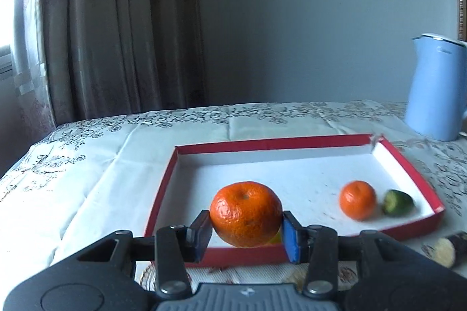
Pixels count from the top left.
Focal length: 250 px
To slide the green fruit @ (398, 203) toward the centre of the photo, which side of it should you push on, left or right? -> right
If they were matching objects, which would take up more pixels in this wrist-camera shot, the green fruit @ (398, 203) or the orange @ (246, 211)? -> the orange
Sweeping your eyes left to right across the picture, which one do you see second, the orange @ (246, 211) or the green fruit @ (398, 203)? -> the green fruit
